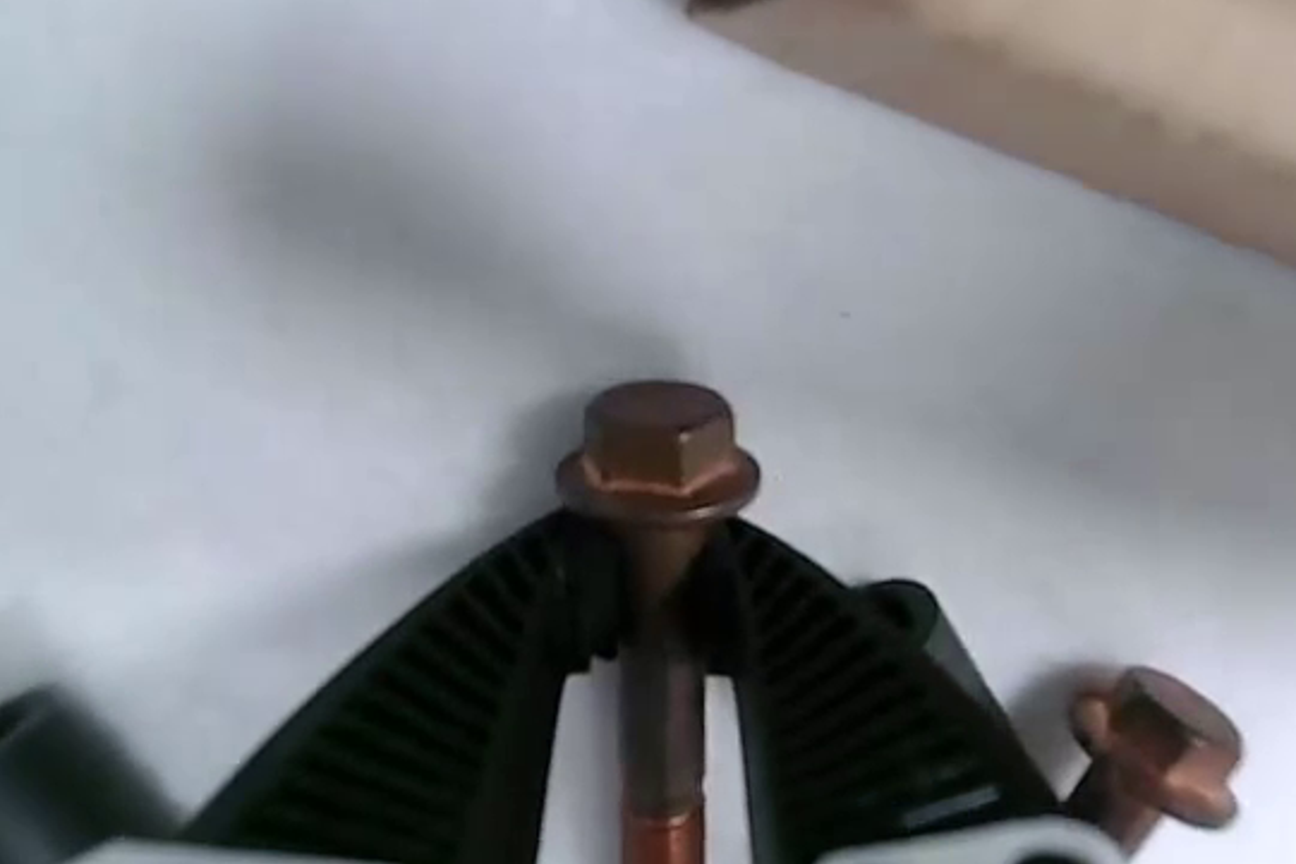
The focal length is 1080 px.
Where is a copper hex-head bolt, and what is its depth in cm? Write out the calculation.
Location: (1165, 750)
Opposite edges: (1151, 830), (1160, 672)
Size in pixels = sqrt((1160 - 1151)**2 + (830 - 672)**2) = 158 px
True size ~ 1.8 cm
Depth = focal length * true size / size in pixels = 1080 * 1.8 / 158 = 12.3 cm
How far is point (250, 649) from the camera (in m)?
0.12
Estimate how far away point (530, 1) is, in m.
0.11
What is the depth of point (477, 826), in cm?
8.3
